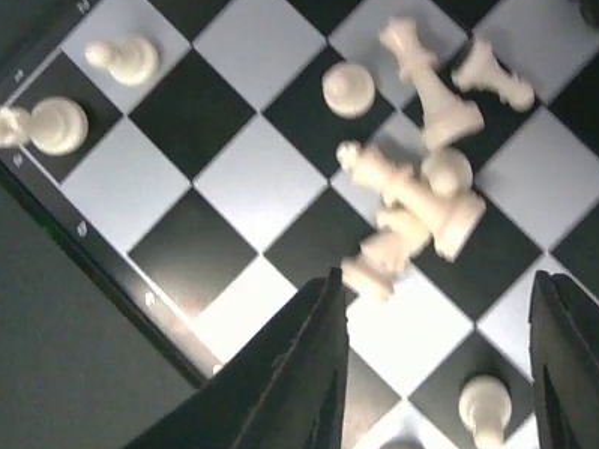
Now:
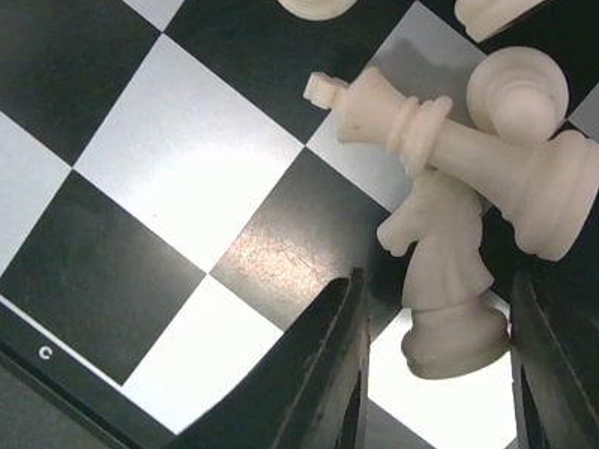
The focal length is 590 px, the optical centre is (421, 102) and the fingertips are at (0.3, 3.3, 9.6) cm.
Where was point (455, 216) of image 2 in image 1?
[406, 233]
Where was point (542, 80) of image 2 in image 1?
[457, 166]
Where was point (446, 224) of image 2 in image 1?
[401, 236]
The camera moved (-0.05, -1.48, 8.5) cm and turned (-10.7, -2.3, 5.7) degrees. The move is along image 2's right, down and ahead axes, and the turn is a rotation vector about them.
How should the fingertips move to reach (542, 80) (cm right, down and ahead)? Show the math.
Match in image 1: (457, 166)
Lens distortion: small
Without the rotation = (457, 166) rotated by (10.7, 2.3, -5.7) degrees = (481, 51)
Disparity in x = 481 − 542 = -61 px
Pixels from centre = 481 − 421 = 60 px
Depth = (focal length × move right − pixels from centre × move ahead) ÷ disparity = (590 × (-0.05) − 60 × 8.5) ÷ (-61) = (-29.5 − 510) ÷ (-61) = -539.5 ÷ (-61) = 8.8 cm
Right of the camera = (x − centre x) × depth ÷ focal length = (542 − 421) × 8.8 ÷ 590 = 1.8 cm
Down from the camera = (y − centre y) × depth ÷ focal length = (80 − 102) × 8.8 ÷ 590 = -0.3 cm
Offset = (right, down, depth) − fingertips = (1.8, -0.3, 8.8) − (0.3, 3.3, 9.6) = (1.5, -3.6, -0.8) cm
Between the fingers? no
